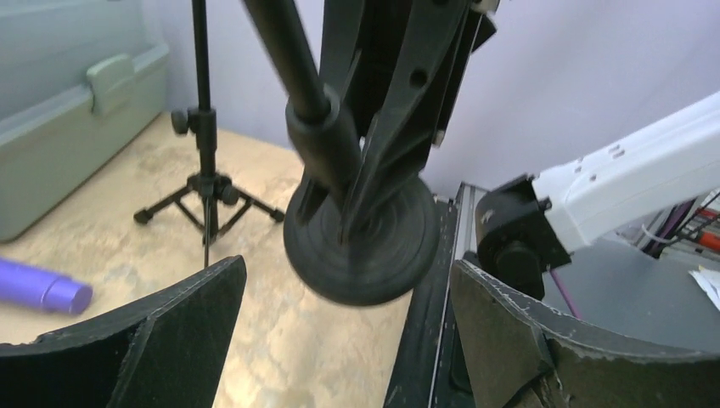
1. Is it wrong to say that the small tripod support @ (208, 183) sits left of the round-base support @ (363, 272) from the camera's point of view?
no
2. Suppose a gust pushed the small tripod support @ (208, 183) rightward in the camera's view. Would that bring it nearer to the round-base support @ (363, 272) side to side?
yes
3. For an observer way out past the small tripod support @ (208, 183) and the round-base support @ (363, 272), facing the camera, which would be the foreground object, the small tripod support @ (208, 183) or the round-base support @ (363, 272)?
the small tripod support
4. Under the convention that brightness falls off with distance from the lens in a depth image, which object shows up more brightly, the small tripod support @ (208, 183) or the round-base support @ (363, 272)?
the round-base support
